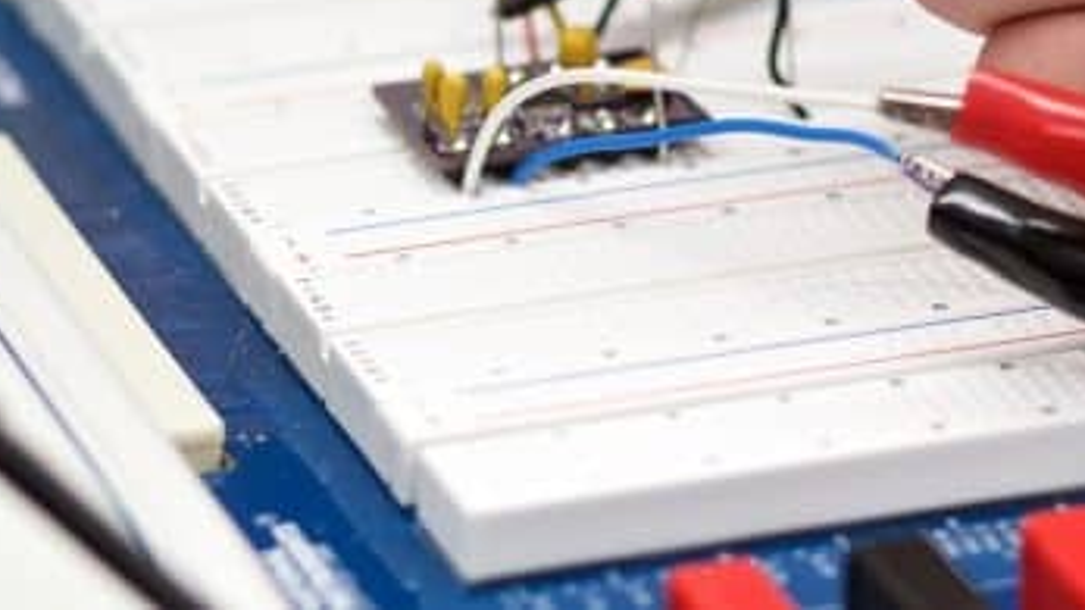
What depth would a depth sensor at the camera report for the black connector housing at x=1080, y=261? Approximately 0.652 m.
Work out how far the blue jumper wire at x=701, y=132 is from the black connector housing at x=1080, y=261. That's roughly 0.076 m.
